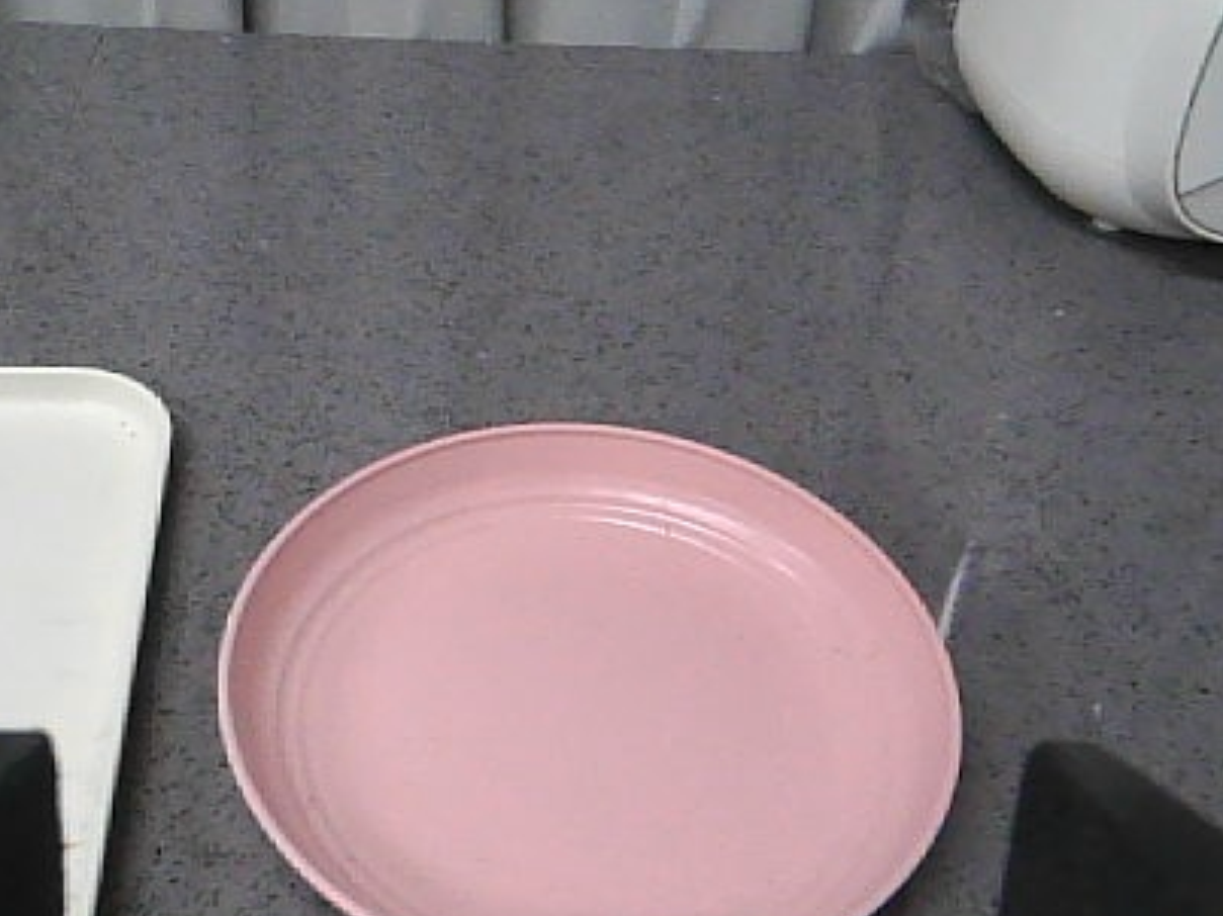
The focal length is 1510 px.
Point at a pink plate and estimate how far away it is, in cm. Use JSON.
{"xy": [587, 708], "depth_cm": 42.3}
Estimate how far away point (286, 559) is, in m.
0.43
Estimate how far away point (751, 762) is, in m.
0.41
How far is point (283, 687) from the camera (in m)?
0.41
